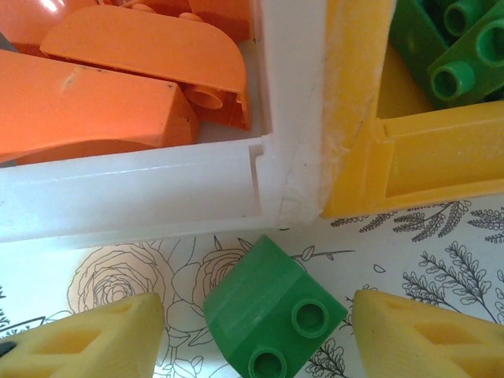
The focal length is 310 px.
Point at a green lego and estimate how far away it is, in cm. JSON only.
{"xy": [271, 319], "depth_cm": 8.0}
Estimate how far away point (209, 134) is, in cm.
11.4
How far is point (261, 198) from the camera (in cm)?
7.2
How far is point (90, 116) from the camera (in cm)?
8.6
